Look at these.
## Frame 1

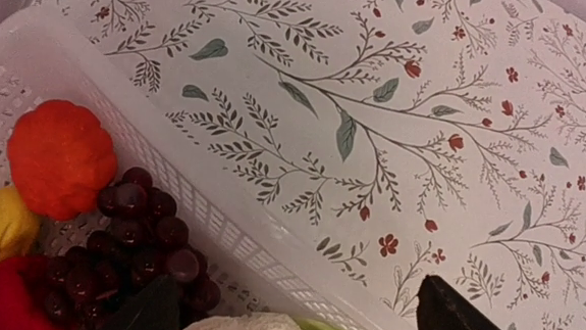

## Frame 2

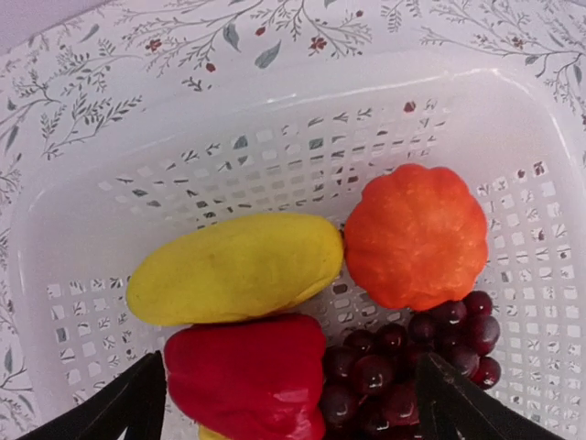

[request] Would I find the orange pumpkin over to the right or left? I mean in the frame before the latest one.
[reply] Left.
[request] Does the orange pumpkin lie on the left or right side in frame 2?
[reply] Right.
